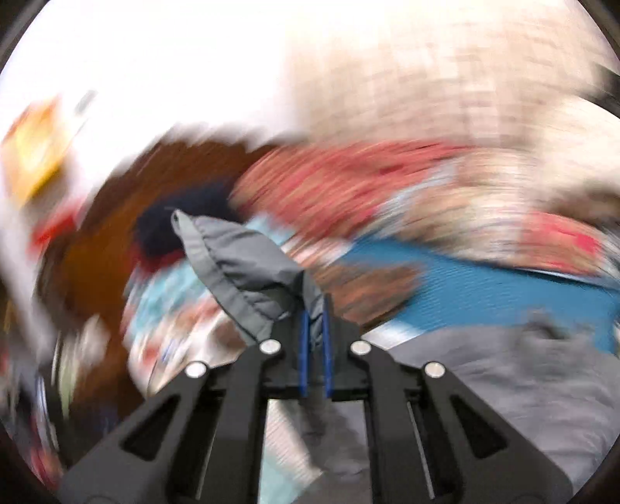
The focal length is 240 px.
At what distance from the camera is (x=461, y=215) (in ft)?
1.769

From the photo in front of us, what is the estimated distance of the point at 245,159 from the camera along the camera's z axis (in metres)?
1.332

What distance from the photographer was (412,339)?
343 mm

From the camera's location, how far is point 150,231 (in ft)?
2.782

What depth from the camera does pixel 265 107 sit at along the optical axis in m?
1.404

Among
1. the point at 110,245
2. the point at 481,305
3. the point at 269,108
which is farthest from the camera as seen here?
the point at 269,108

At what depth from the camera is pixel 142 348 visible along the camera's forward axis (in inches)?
21.44

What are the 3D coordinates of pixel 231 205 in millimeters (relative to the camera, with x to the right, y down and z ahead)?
(-379, -196, 1067)

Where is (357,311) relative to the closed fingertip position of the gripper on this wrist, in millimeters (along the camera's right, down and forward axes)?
(83, 82, 298)

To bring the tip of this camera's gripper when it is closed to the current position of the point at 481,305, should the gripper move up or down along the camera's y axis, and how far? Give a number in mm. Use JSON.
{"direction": "down", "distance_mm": 84}

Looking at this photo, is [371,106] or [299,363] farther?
[371,106]

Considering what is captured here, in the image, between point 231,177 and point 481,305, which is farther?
point 231,177

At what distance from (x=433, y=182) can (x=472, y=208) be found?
0.205 m

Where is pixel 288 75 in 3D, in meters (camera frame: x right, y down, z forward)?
(-0.172, -1.217, 1.375)

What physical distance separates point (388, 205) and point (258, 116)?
3.788 ft

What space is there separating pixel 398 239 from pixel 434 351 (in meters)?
0.422

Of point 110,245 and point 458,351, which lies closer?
point 458,351

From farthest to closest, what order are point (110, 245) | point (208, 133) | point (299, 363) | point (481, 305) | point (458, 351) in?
point (208, 133), point (110, 245), point (481, 305), point (458, 351), point (299, 363)

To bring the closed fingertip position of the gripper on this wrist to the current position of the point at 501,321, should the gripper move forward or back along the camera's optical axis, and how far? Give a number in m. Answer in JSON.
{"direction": "forward", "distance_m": 0.205}

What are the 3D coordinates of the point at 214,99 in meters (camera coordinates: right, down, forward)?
(-0.581, -0.876, 1.129)

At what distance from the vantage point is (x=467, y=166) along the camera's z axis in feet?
2.450

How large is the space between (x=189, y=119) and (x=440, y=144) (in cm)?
131.5

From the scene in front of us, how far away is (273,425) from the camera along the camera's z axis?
0.298 m

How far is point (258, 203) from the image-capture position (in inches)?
40.07

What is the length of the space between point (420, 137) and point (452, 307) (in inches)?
40.32

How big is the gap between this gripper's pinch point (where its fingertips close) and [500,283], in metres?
0.511

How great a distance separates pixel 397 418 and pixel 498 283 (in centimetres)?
53.9
